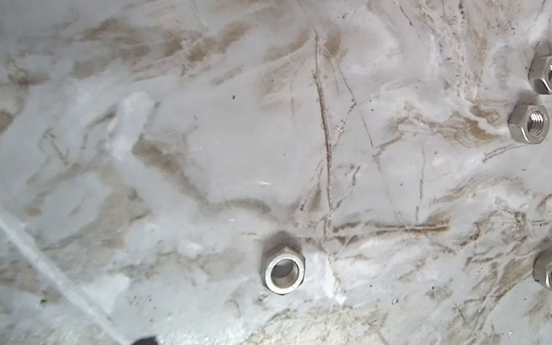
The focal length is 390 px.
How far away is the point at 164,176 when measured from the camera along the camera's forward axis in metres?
0.204

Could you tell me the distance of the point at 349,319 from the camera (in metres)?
0.237

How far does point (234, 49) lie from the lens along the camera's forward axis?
198 mm

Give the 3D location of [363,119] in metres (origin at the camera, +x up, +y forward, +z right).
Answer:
(0.028, 0.217, 0.051)

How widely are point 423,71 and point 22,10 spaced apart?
0.190 meters

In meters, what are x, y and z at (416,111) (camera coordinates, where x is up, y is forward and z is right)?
(0.033, 0.222, 0.084)

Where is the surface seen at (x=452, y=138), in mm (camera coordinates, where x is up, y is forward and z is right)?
(19, 230, 111)

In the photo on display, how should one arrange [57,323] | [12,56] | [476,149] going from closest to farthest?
[12,56], [57,323], [476,149]

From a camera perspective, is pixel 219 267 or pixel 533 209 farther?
pixel 533 209

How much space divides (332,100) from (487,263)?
0.153m

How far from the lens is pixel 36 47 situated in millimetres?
186

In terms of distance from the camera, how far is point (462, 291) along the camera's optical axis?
25.1cm

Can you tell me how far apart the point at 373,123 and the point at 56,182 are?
15.1cm

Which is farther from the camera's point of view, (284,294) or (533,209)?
(533,209)

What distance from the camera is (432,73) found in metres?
0.219

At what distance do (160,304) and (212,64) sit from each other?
11.2cm

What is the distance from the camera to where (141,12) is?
18.9cm

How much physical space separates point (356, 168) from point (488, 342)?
16.0 cm

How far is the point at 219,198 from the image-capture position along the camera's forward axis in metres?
0.211

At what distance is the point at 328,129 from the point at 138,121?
0.298 feet

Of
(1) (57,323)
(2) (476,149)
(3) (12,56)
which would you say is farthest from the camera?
(2) (476,149)

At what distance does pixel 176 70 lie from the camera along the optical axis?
0.196 metres
